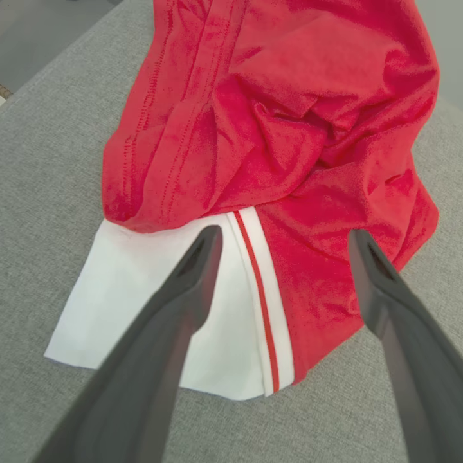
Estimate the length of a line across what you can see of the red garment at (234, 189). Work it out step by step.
Physical size ~ 19.4 cm
Edge pixels: (103, 189), (426, 191)
Size in the image = sqrt((426 - 103)**2 + (191 - 189)**2) = 323 px
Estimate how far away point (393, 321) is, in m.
0.07
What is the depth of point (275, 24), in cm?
18.4
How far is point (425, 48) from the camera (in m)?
0.17
